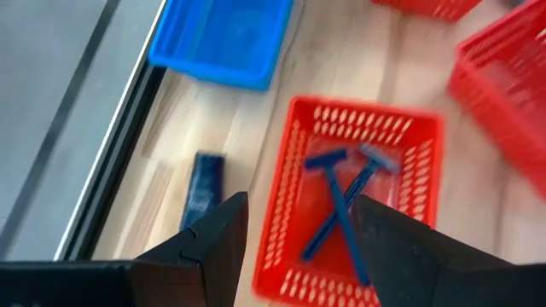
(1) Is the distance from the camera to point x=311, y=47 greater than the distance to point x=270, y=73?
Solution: Yes
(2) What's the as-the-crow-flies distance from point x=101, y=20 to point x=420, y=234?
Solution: About 175.1 centimeters
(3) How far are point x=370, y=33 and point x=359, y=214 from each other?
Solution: About 25.6 centimeters
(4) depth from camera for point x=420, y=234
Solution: About 7.1 centimeters
